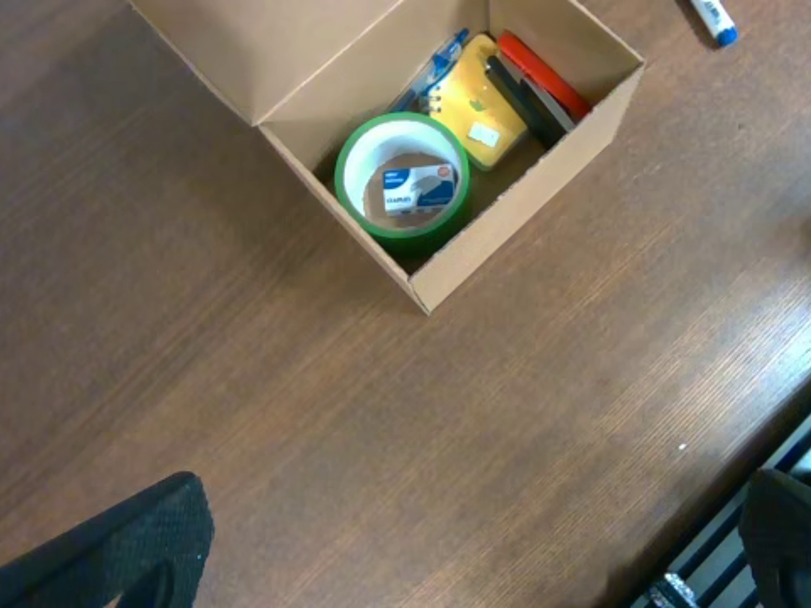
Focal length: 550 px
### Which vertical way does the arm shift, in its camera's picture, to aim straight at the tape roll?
Up

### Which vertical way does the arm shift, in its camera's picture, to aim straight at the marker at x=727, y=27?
Up

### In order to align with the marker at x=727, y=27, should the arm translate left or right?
Right

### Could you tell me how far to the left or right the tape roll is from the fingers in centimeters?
Left 5.7 centimetres

